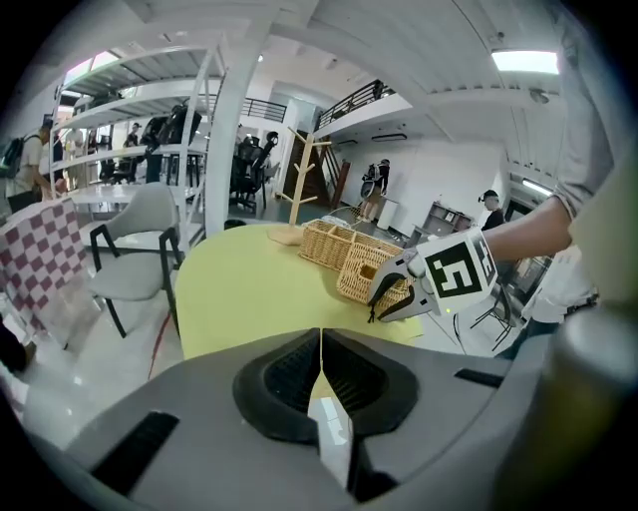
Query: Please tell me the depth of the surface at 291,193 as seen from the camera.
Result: roughly 3.68 metres
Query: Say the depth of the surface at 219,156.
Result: roughly 1.17 metres
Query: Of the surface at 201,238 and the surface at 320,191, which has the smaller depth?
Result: the surface at 201,238
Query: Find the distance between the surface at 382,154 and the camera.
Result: roughly 3.78 metres
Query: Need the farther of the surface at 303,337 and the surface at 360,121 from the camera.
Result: the surface at 360,121
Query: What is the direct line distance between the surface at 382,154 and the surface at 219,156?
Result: roughly 4.33 metres
